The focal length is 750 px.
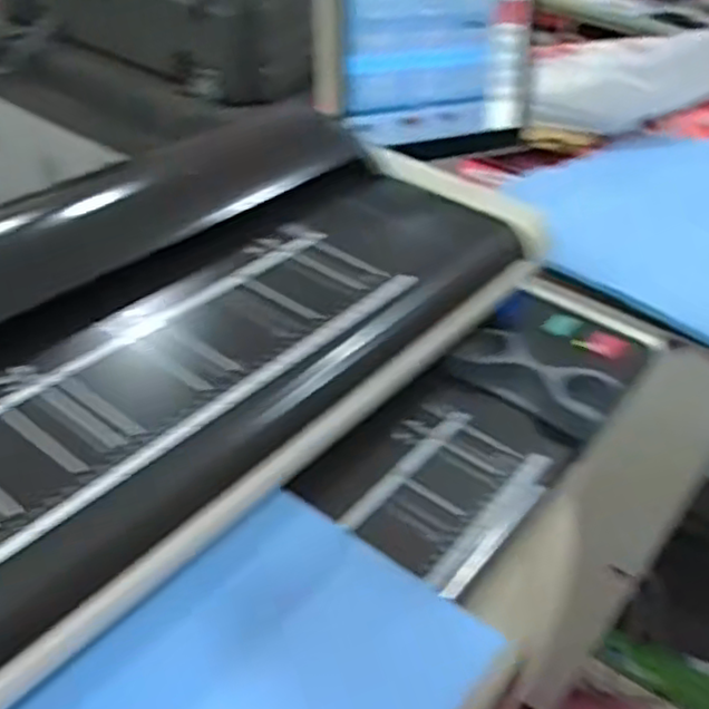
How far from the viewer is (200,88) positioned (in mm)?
1338

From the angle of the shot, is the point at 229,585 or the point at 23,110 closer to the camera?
the point at 229,585

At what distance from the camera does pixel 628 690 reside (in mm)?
1425

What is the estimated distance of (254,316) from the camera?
1.634 feet

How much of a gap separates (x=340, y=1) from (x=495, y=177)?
1.713 feet

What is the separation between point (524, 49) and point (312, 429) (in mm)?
669

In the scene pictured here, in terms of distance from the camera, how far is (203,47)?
4.228 feet

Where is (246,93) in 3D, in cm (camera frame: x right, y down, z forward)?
(-18.3, -43.5, 127.5)

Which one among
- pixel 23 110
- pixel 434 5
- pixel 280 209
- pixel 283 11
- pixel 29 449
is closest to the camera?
pixel 29 449

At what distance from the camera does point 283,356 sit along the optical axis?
0.464 meters

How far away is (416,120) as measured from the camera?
0.907 m

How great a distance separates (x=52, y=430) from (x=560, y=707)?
133.5 centimetres

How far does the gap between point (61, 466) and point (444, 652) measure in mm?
232

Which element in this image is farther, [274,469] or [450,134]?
[450,134]

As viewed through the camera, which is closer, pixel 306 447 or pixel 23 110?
pixel 306 447

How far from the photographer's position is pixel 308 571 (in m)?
0.443

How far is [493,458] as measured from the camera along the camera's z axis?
54.0 cm

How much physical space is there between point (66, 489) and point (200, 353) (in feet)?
0.424

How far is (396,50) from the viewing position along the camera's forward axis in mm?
867

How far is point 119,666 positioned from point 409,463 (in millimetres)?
237

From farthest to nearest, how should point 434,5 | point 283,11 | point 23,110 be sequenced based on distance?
1. point 23,110
2. point 283,11
3. point 434,5

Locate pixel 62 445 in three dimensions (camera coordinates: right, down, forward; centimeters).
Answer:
(-15.4, 4.8, 38.2)

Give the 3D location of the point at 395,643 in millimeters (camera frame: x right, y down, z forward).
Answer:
(23, 165, 420)
